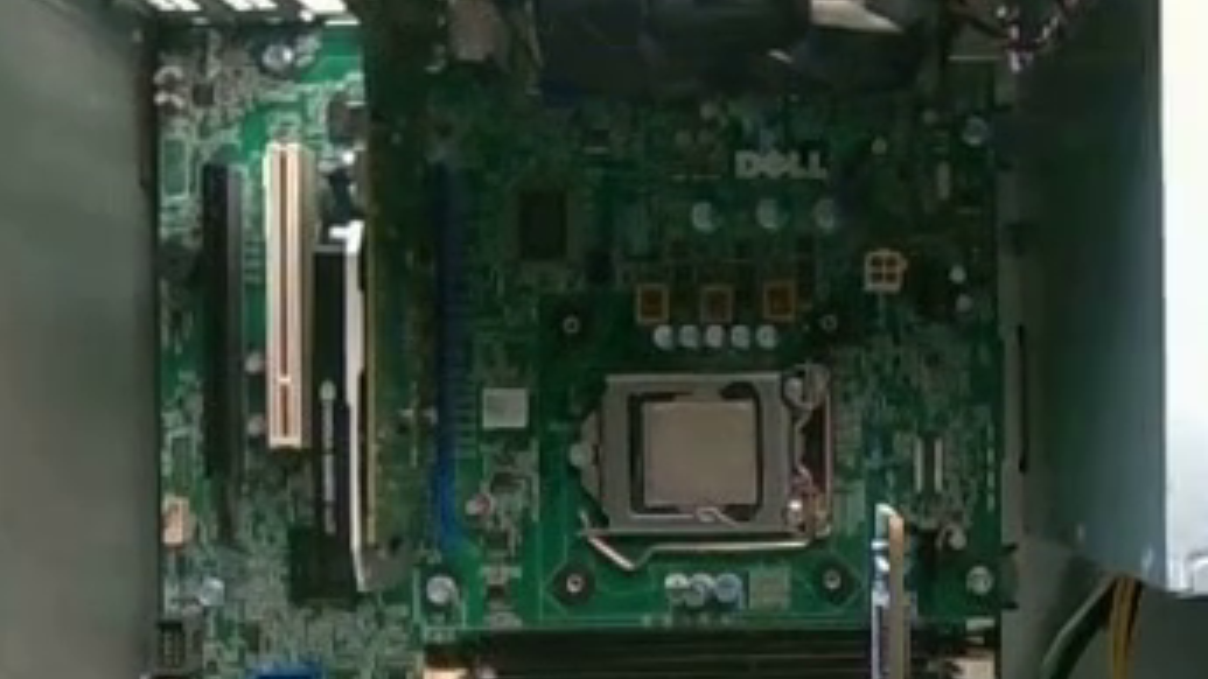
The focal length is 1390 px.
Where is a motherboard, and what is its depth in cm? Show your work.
Pixel: (551, 393)
Edge pixels: (162, 437), (998, 446)
Apparent size = √((998 - 162)² + (446 - 437)²) = 836 px
True size ≈ 24.5 cm
Distance from the camera = focal length · true size / apparent size = 1390 · 24.5 / 836 = 40.7 cm
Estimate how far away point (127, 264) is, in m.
0.392
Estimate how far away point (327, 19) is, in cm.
40.4
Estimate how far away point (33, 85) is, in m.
0.345
